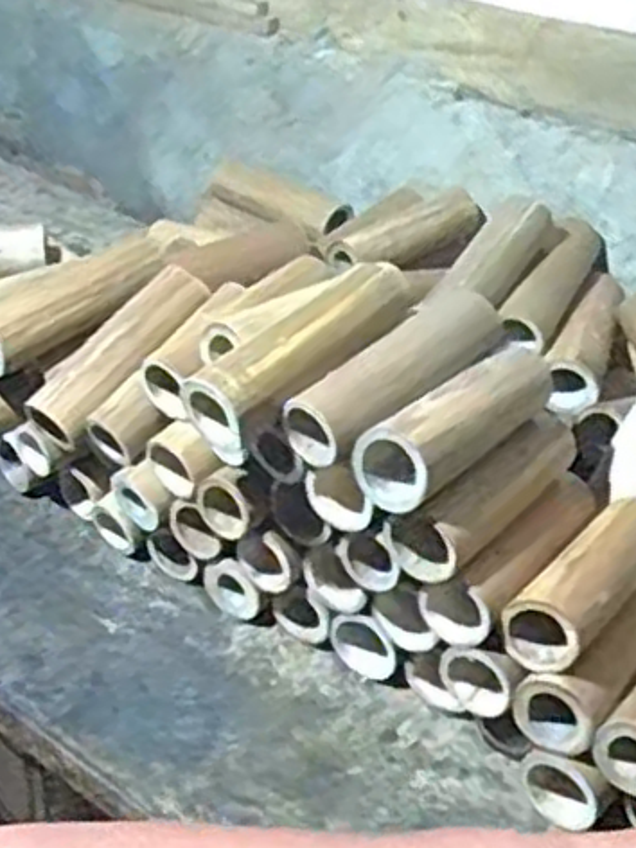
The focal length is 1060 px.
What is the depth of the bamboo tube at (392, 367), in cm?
73.4
